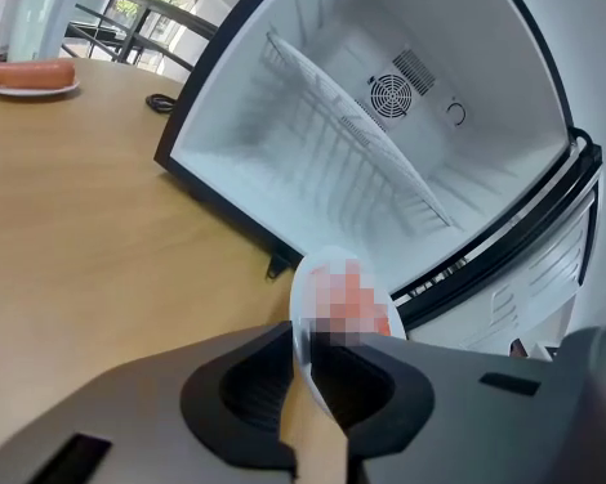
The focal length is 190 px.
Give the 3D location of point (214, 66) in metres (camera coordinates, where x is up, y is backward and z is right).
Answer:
(0.168, -0.134, -0.085)

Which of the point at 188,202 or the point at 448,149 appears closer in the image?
the point at 188,202

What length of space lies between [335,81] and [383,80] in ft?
0.286

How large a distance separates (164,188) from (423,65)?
19.01 inches

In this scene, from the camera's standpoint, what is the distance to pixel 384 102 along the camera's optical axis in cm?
29.1

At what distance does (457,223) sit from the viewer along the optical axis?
0.819 feet

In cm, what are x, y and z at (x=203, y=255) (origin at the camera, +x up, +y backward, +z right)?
(-1.7, -21.1, -11.5)

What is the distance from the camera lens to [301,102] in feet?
1.021

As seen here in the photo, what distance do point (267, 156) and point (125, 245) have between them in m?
0.295

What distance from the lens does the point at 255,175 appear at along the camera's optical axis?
28.7 cm

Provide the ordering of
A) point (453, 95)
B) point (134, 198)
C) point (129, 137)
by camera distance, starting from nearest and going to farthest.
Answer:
point (134, 198)
point (129, 137)
point (453, 95)

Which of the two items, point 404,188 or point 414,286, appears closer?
point 414,286

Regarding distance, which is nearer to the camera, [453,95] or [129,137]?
[129,137]

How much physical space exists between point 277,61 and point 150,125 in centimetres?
24.8

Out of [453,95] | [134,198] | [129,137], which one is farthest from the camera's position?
[453,95]

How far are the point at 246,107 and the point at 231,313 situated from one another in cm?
28.3

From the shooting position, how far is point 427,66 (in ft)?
0.797

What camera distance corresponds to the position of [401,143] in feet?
1.115

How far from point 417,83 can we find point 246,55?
0.316m

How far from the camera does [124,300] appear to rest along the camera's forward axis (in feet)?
0.416

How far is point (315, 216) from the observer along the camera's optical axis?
342mm

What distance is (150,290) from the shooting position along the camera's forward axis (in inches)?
5.85

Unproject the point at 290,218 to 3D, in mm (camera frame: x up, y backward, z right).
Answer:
(35, -283, -18)
